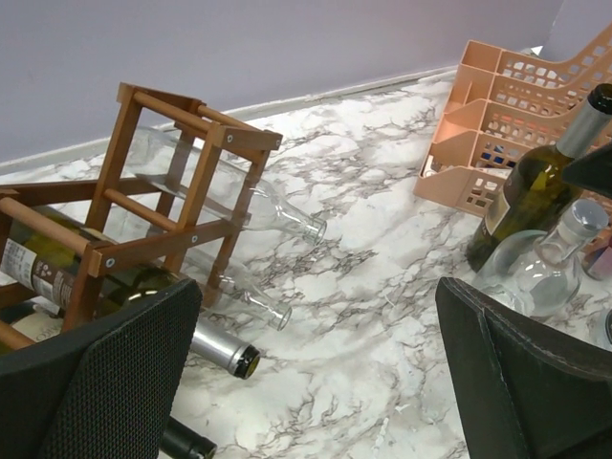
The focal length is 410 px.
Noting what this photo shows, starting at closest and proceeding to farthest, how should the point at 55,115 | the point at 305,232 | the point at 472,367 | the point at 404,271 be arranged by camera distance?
the point at 472,367 → the point at 305,232 → the point at 404,271 → the point at 55,115

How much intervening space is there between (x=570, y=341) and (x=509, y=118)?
2.185 feet

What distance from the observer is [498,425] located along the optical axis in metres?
0.094

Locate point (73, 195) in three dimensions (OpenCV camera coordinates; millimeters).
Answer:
(-227, -33, 422)

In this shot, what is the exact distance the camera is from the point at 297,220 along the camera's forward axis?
439 millimetres

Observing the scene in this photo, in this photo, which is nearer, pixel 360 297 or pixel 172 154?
pixel 172 154

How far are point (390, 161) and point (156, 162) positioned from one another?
373 millimetres

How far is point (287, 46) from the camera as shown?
2.293 feet

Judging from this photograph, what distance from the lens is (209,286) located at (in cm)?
51.5

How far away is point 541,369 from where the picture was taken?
0.075 metres

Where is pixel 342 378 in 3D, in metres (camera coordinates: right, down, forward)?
(0.044, 0.178, 0.490)

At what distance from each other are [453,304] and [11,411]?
0.111m

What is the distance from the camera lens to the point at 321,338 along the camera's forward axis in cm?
51.9

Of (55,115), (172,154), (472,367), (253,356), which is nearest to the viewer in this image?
(472,367)

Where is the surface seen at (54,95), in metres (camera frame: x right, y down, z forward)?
(-0.369, -0.198, 0.638)

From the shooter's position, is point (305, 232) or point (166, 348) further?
point (305, 232)

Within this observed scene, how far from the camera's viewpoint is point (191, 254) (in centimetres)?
49.6

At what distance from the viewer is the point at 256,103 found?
76.9 cm

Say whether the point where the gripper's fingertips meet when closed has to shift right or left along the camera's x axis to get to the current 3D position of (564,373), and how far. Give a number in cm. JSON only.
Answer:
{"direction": "right", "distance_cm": 4.0}

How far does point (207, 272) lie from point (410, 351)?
0.271m

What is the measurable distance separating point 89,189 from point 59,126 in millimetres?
316

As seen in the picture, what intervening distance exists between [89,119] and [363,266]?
49.5cm

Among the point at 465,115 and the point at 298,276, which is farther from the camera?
the point at 465,115

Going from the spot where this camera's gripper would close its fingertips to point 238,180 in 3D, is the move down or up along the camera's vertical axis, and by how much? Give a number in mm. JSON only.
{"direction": "up", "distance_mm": 74}

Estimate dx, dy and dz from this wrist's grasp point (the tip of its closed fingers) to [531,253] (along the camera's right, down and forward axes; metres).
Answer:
(0.224, 0.004, 0.253)

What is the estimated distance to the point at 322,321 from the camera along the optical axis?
0.531 m

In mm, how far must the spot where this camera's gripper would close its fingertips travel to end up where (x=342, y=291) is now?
413
